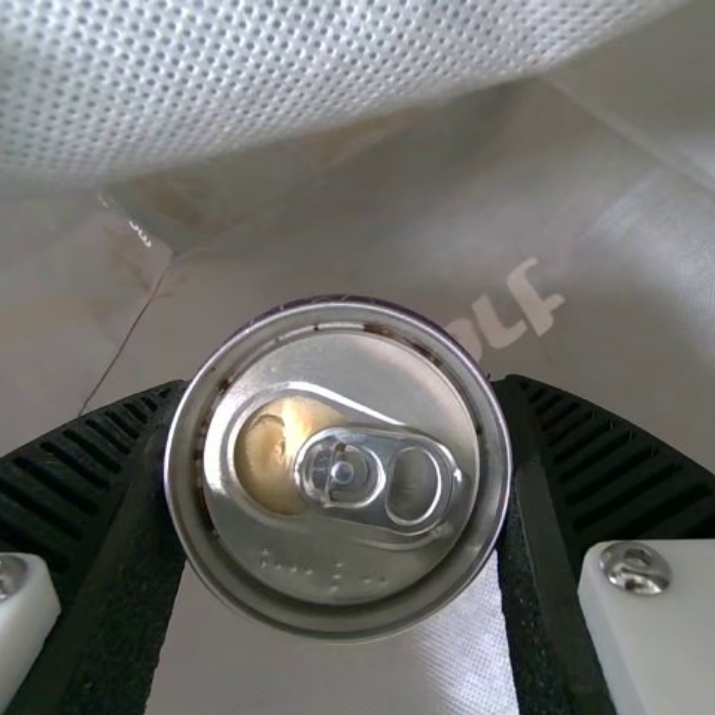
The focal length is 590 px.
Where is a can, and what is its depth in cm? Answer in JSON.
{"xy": [337, 574], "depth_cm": 9.3}
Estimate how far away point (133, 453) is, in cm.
9.4
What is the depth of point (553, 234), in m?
0.301
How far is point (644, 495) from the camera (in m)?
0.081
